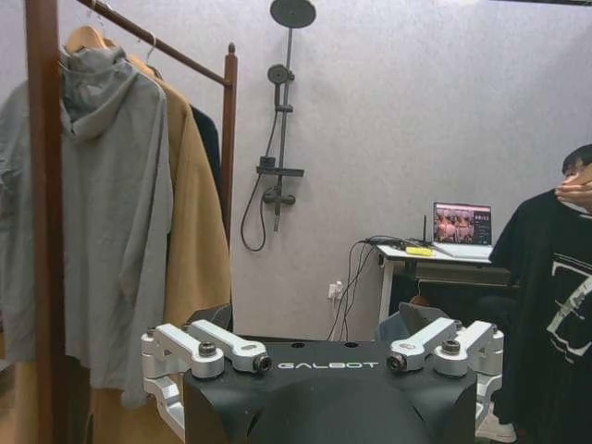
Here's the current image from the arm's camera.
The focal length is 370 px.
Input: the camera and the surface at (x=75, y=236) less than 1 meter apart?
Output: Yep.
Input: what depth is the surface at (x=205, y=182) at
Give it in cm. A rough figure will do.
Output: 80 centimeters.
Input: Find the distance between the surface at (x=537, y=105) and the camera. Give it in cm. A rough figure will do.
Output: 216 centimeters.
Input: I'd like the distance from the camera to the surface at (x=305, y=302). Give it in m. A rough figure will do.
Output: 2.31 meters.
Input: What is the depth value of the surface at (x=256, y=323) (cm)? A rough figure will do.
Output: 233 centimeters.
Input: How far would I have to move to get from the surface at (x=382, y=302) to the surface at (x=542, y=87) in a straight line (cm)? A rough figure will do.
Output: 159 centimeters.
